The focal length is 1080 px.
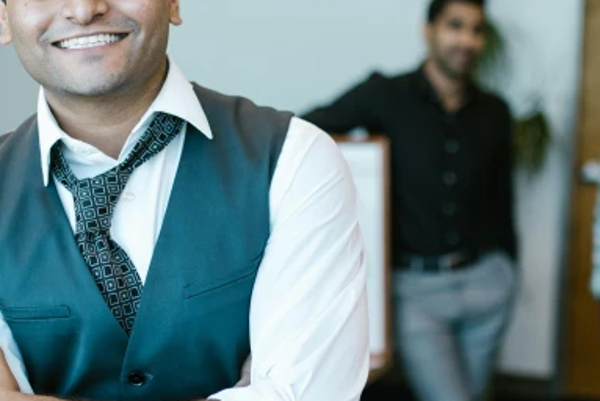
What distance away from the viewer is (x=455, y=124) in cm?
320

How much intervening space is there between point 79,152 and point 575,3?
3743 mm

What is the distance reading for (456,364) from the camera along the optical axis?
3.09 metres

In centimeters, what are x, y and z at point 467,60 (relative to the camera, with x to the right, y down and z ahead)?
(49, -41, 317)

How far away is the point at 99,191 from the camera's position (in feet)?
4.41

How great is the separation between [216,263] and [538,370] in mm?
3947

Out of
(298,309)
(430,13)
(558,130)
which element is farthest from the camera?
(558,130)

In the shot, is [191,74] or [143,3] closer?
[143,3]

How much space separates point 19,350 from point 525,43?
3.85 m

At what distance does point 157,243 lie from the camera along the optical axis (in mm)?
1293

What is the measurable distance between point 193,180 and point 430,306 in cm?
186

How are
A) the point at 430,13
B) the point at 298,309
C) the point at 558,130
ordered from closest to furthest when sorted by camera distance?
the point at 298,309 → the point at 430,13 → the point at 558,130

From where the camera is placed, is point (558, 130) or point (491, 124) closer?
point (491, 124)

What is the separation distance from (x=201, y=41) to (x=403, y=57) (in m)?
1.09

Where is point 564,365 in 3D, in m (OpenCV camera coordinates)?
(1.24, 0.77, 4.99)

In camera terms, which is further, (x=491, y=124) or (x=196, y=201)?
(x=491, y=124)

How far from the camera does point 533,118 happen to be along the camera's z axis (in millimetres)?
4697

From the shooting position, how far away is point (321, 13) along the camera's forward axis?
520 cm

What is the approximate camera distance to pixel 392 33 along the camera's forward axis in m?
5.06

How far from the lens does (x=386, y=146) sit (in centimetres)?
309

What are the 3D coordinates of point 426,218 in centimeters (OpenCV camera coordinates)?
(37, 5, 314)

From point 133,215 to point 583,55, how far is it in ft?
12.3

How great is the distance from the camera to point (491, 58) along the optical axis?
484 centimetres
